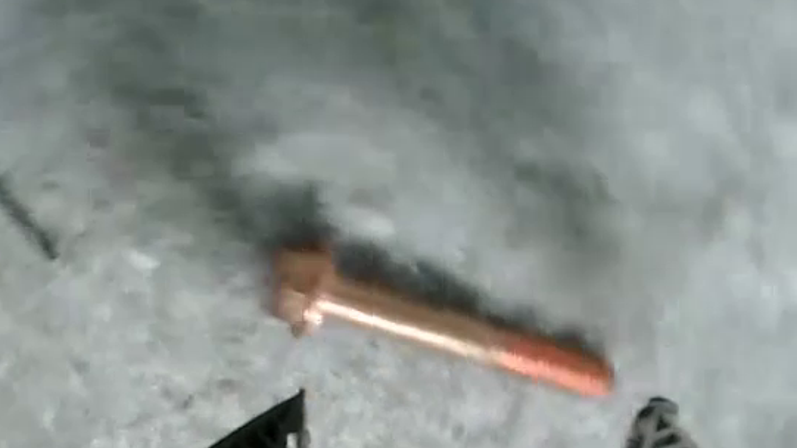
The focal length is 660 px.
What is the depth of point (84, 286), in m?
0.139
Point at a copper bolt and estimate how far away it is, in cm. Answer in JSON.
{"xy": [314, 292], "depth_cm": 13.3}
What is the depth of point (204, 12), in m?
0.121
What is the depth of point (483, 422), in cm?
15.1
